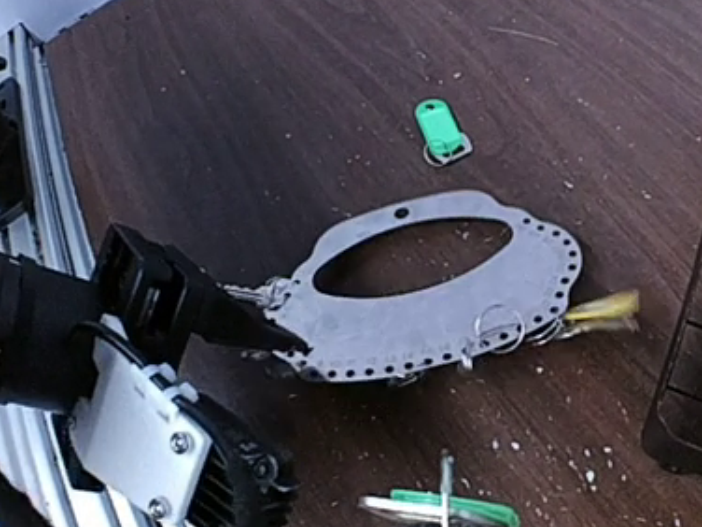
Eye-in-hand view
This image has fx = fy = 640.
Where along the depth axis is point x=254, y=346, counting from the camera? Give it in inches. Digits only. 10.7
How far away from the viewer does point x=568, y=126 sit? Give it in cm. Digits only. 38.1
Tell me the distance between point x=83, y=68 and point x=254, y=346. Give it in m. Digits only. 0.425
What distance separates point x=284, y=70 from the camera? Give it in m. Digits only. 0.476
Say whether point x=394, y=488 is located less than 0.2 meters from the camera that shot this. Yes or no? No.
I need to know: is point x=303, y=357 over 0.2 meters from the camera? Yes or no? Yes.
